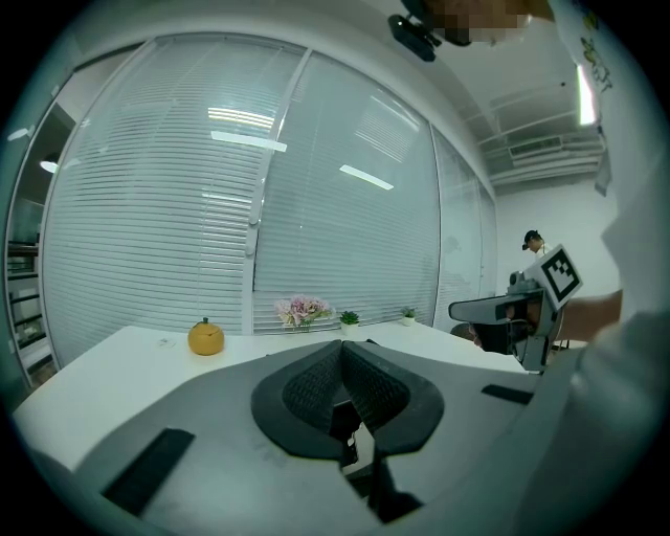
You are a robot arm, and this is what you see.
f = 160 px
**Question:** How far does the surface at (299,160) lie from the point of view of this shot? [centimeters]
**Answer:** 53.5 cm

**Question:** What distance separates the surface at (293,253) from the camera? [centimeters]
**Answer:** 54.3 cm

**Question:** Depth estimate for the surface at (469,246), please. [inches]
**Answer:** 53.2 in

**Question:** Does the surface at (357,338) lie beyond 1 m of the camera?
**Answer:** No

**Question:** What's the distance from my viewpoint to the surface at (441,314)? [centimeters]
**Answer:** 105.5 cm

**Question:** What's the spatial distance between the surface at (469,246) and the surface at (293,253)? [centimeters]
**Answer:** 173.0 cm

